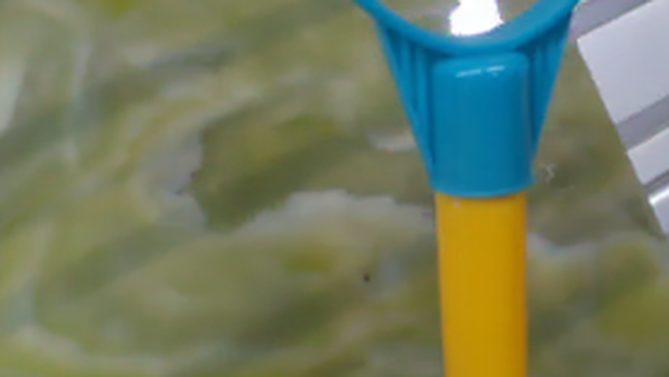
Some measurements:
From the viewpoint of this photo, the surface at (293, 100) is 12.6 inches away.
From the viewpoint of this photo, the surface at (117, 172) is 12.3 inches away.
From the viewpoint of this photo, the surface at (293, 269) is 12.6 inches away.
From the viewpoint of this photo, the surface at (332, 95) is 12.7 inches away.
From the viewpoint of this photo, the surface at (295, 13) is 12.6 inches away.
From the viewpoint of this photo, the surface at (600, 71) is 13.3 inches away.
